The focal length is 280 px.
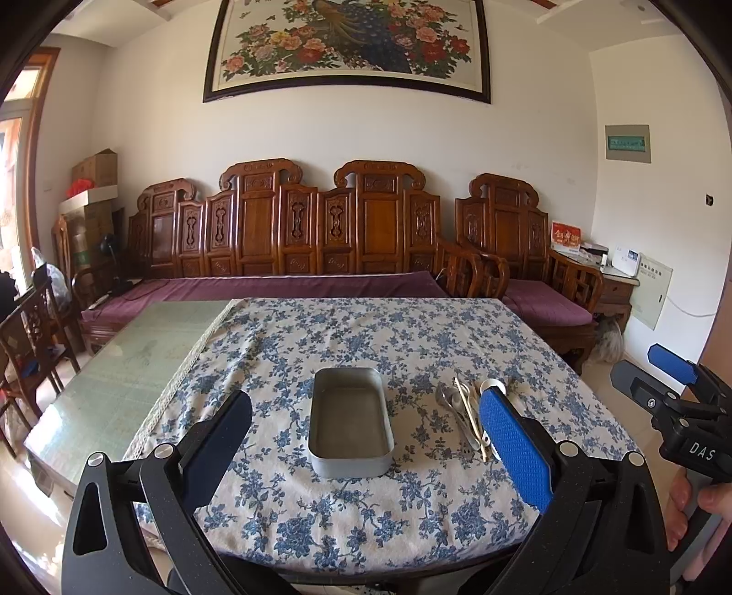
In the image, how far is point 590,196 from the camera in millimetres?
1522

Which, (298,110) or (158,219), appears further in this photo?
(158,219)

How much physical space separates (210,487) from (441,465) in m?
0.397

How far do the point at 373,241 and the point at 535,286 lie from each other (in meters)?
0.997

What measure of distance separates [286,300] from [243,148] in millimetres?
1135

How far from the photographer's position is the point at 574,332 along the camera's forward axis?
1.118 meters

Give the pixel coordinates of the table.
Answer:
(114, 384)

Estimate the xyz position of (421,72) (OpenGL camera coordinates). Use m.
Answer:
(0.331, 1.427, -1.201)

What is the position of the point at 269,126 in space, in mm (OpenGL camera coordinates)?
(-567, 1090, -1324)

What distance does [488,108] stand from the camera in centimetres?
130.8

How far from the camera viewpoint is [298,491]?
332 mm

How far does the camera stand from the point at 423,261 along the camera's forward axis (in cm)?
157.9

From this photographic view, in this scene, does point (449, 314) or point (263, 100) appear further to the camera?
point (263, 100)

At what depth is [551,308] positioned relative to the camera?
1142 millimetres

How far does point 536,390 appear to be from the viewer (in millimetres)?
529

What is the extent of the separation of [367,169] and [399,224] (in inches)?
14.56

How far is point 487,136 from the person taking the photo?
1.391 m

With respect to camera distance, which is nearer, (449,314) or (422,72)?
(449,314)

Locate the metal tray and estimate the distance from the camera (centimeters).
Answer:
(349, 425), 45.6 centimeters
